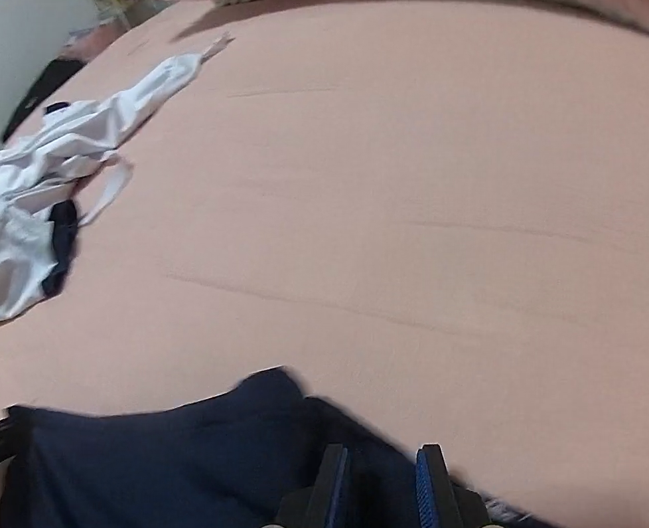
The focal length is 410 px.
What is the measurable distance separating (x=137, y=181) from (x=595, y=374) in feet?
1.147

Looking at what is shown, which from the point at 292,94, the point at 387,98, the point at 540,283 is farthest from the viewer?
the point at 292,94

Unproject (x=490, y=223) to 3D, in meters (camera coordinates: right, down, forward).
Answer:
(0.080, -0.022, 0.190)

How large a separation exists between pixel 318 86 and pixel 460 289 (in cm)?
23.9

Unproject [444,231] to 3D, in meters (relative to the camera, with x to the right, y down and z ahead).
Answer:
(0.057, -0.017, 0.194)

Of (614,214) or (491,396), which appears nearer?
(491,396)

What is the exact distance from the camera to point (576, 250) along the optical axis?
0.547ft

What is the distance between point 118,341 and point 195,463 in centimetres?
10.2

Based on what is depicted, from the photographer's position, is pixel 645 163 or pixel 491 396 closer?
pixel 491 396

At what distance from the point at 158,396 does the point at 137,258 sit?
109mm

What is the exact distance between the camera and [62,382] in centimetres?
21.2

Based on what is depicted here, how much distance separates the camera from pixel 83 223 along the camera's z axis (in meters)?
0.315

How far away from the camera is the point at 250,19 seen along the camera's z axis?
0.576m

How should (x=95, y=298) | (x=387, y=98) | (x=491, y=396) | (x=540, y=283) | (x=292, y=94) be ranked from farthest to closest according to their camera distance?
(x=292, y=94)
(x=387, y=98)
(x=95, y=298)
(x=540, y=283)
(x=491, y=396)

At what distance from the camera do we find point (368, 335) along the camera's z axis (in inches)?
6.66

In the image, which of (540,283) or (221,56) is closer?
(540,283)

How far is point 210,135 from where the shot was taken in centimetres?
33.1

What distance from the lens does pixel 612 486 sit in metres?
0.102

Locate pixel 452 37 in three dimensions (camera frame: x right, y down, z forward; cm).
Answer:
(11.3, -23.0, 34.7)

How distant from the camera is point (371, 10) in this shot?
1.492ft

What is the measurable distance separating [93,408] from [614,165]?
0.327m

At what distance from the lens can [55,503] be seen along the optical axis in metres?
0.148

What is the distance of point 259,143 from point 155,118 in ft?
0.638
